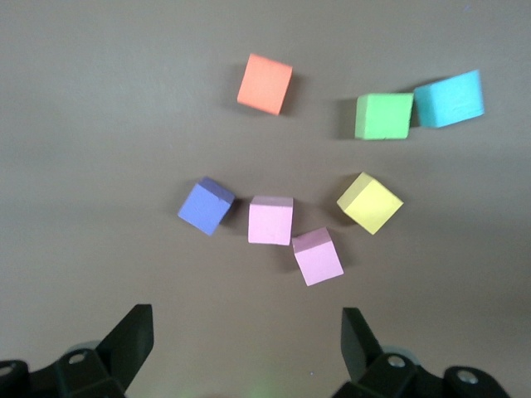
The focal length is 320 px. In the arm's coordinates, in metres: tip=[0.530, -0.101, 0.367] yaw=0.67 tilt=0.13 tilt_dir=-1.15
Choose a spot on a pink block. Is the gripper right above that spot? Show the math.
Pink block: pixel (270, 211)
Spot straight below the gripper: (269, 191)
Error right in the image ≈ 0.002 m
Error up in the image ≈ -0.020 m
Image right, in the arm's axes = (cos(yaw), sin(yaw)) = (cos(0.67), sin(0.67)) = (0.784, 0.621)
Image up, in the arm's axes = (-sin(yaw), cos(yaw)) = (-0.621, 0.784)
Move = error right × image right + error up × image up = 0.002 × (0.784, 0.621) + (-0.020) × (-0.621, 0.784) = (0.014, -0.014) m
New position = tip + move = (0.530, -0.101) + (0.014, -0.014) = (0.544, -0.115) m
Distance to move = √(0.014² + (-0.014)²) = 0.01980 m
Lined up (within 0.02 m)? 0.01980 < 0.02, so yes
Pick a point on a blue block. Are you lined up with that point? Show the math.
Blue block: pixel (449, 101)
Spot straight below the gripper: (269, 191)
Error right in the image ≈ 0.248 m
Error up in the image ≈ 0.131 m
Image right, in the arm's axes = (cos(yaw), sin(yaw)) = (cos(0.67), sin(0.67)) = (0.784, 0.621)
Image up, in the arm's axes = (-sin(yaw), cos(yaw)) = (-0.621, 0.784)
Move = error right × image right + error up × image up = 0.248 × (0.784, 0.621) + 0.131 × (-0.621, 0.784) = (0.113, 0.257) m
New position = tip + move = (0.530, -0.101) + (0.113, 0.257) = (0.643, 0.156) m
Distance to move = √(0.113² + 0.257²) = 0.281 m
Lined up (within 0.02 m)? 0.281 ≥ 0.02, so no
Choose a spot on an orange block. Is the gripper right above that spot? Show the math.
Orange block: pixel (266, 78)
Spot straight below the gripper: (269, 191)
Error right in the image ≈ 0.002 m
Error up in the image ≈ 0.167 m
Image right, in the arm's axes = (cos(yaw), sin(yaw)) = (cos(0.67), sin(0.67)) = (0.784, 0.621)
Image up, in the arm's axes = (-sin(yaw), cos(yaw)) = (-0.621, 0.784)
Move = error right × image right + error up × image up = 0.002 × (0.784, 0.621) + 0.167 × (-0.621, 0.784) = (-0.102, 0.132) m
New position = tip + move = (0.530, -0.101) + (-0.102, 0.132) = (0.428, 0.031) m
Distance to move = √((-0.102)² + 0.132²) = 0.167 m
Lined up (within 0.02 m)? 0.167 ≥ 0.02, so no
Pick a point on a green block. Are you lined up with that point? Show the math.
Green block: pixel (382, 114)
Spot straight below the gripper: (269, 191)
Error right in the image ≈ 0.160 m
Error up in the image ≈ 0.117 m
Image right, in the arm's axes = (cos(yaw), sin(yaw)) = (cos(0.67), sin(0.67)) = (0.784, 0.621)
Image up, in the arm's axes = (-sin(yaw), cos(yaw)) = (-0.621, 0.784)
Move = error right × image right + error up × image up = 0.160 × (0.784, 0.621) + 0.117 × (-0.621, 0.784) = (0.053, 0.191) m
New position = tip + move = (0.530, -0.101) + (0.053, 0.191) = (0.583, 0.090) m
Distance to move = √(0.053² + 0.191²) = 0.198 m
Lined up (within 0.02 m)? 0.198 ≥ 0.02, so no
